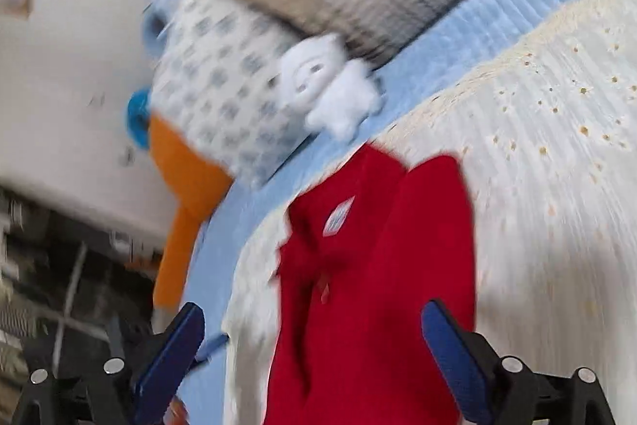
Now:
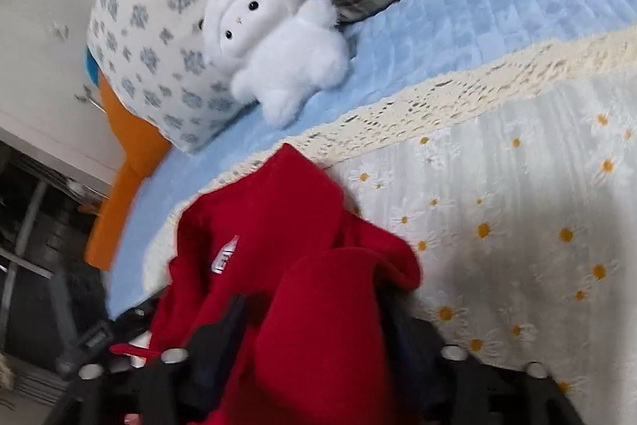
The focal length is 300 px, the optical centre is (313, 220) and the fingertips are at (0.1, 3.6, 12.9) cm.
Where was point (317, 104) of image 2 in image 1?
[367, 124]
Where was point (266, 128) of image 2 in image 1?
[335, 146]
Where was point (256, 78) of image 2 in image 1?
[324, 115]
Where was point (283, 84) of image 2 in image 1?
[344, 116]
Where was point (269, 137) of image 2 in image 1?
[338, 151]
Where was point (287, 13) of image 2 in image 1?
[337, 70]
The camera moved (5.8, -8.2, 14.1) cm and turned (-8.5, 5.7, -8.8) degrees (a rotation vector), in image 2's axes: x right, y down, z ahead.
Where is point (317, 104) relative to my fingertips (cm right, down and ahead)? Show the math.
Same point in image 1: (367, 124)
Lens distortion: too large to triangulate
Depth ≈ 23.6 cm
Right of the camera ≈ 0.3 cm
Down from the camera ≈ -9.7 cm
Offset = (right, down, depth) − fingertips = (0.3, -9.7, 23.6) − (0.1, 3.6, 12.9) = (0.2, -13.3, 10.7) cm
Between the fingers? no
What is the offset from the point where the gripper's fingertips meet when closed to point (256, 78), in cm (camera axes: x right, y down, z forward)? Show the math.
Same point in image 1: (324, 115)
Lens distortion: too large to triangulate
Depth ≈ 24.9 cm
Right of the camera ≈ -5.2 cm
Down from the camera ≈ -13.0 cm
Offset = (right, down, depth) − fingertips = (-5.2, -13.0, 24.9) − (0.1, 3.6, 12.9) = (-5.3, -16.6, 12.0) cm
Between the fingers? no
